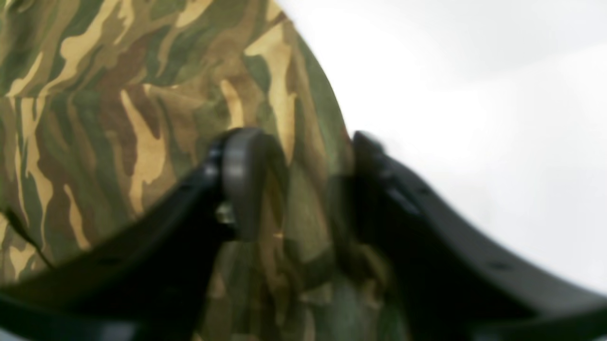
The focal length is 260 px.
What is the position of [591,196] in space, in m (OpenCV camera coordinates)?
(0.120, 0.011, 0.106)

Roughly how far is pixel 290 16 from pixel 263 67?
0.031 metres

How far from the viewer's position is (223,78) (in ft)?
0.388

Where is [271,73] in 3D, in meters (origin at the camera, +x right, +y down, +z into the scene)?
(-0.015, -0.043, 0.114)

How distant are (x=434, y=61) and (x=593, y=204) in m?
0.089

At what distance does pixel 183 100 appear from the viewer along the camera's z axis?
0.388 feet

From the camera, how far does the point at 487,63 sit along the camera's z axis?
0.364 ft

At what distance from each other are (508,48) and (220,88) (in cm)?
12.6

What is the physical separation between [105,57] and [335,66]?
0.117m

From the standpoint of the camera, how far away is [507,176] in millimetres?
111

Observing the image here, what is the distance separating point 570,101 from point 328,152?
103mm

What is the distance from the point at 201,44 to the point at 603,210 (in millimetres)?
191

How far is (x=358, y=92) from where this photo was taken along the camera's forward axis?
119 mm

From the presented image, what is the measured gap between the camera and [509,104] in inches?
4.34

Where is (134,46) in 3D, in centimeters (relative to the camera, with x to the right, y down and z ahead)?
(-8.5, -6.2, 12.9)

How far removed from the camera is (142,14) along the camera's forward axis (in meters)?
0.129

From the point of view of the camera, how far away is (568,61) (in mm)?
106

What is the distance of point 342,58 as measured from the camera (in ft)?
0.394
